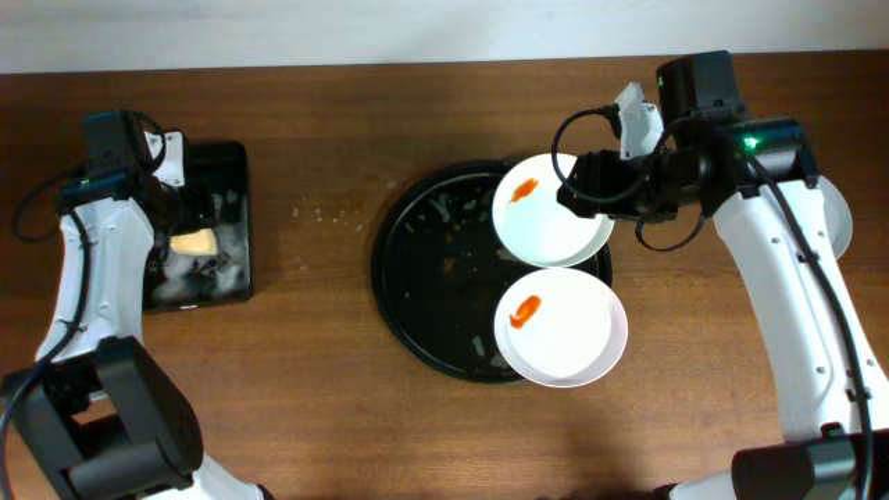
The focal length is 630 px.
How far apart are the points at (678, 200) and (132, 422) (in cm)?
48.9
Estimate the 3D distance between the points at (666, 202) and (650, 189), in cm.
1.8
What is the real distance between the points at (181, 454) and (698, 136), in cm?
46.7
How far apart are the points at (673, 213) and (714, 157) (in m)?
0.189
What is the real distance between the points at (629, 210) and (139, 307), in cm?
46.5
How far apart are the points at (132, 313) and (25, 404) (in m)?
0.103
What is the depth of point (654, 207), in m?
0.619
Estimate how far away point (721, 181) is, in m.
0.480
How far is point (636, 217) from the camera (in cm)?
65.3
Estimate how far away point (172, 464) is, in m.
0.469
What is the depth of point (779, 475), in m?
0.432
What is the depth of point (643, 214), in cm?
64.9
